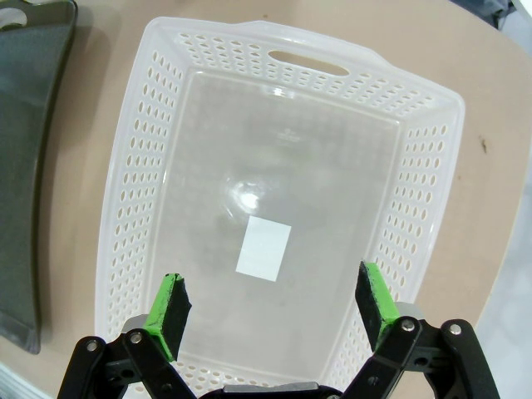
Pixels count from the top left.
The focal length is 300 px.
How broad is the white label near 263,248 (cm)? Number only.
3.6

The white label near 263,248 — real length (cm)? Number only.
5.1

